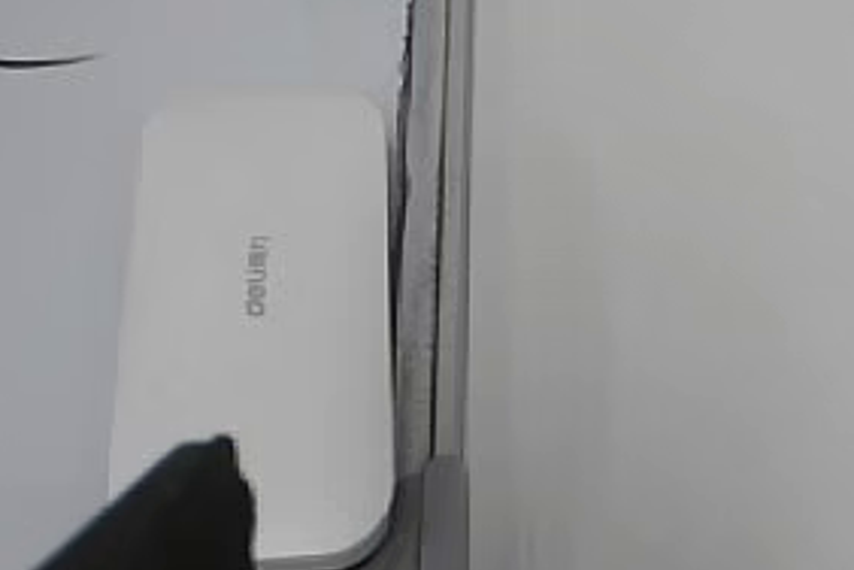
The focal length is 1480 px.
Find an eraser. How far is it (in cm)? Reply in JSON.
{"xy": [255, 328], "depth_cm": 33.2}
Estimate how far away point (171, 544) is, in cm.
9.9
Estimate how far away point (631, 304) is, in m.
0.38
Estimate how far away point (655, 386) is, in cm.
36.3
